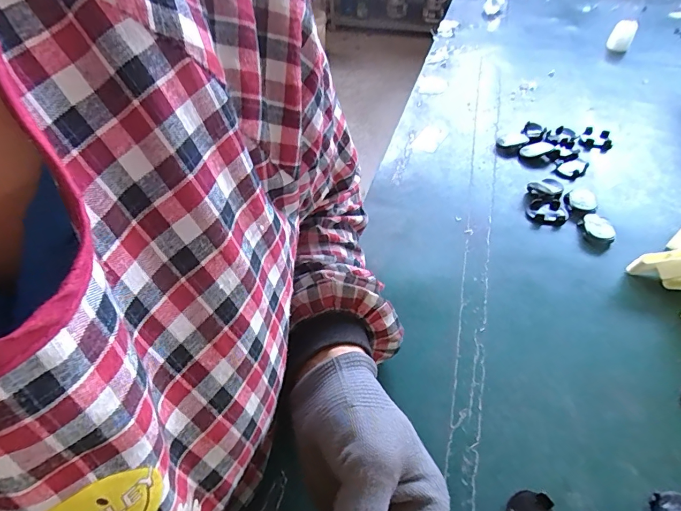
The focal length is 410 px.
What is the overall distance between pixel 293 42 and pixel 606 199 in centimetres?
45.2

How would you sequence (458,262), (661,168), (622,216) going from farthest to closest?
(661,168) > (622,216) > (458,262)

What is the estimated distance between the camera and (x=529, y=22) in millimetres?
926

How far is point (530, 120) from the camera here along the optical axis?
0.61 metres

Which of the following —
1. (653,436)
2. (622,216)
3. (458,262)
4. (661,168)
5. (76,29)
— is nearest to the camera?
(76,29)

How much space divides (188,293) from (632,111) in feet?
2.42

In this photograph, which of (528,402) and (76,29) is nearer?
(76,29)

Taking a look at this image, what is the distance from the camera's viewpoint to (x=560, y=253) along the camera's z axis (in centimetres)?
42.6

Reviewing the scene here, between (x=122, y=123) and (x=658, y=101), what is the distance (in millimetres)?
809

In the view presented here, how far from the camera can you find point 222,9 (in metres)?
0.17

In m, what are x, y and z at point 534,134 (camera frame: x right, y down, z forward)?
(0.274, -0.170, 0.580)

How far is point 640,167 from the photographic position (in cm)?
52.9

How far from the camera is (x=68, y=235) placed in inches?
5.43

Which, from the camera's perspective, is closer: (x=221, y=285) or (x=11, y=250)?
(x=11, y=250)

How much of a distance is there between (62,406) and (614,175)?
596 mm

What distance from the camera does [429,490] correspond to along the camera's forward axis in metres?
0.21

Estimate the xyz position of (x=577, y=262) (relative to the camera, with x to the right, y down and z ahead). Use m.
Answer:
(0.244, 0.008, 0.418)

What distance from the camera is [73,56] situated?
136 millimetres

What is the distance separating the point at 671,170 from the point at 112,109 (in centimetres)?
63.2

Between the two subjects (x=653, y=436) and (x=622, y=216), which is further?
(x=622, y=216)

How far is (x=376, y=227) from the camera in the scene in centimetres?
45.9

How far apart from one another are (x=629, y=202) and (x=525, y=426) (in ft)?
1.10

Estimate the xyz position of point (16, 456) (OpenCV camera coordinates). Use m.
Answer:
(-0.085, 0.053, 0.108)
